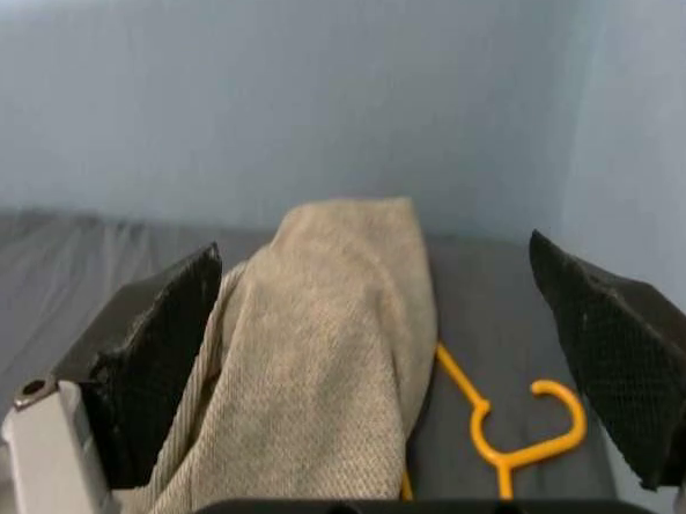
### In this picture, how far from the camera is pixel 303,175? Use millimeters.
675

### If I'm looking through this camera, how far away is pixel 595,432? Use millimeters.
378

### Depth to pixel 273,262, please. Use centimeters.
43.5

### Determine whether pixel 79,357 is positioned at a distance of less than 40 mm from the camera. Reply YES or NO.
NO

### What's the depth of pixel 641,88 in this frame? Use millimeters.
355

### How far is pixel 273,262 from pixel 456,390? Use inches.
9.4

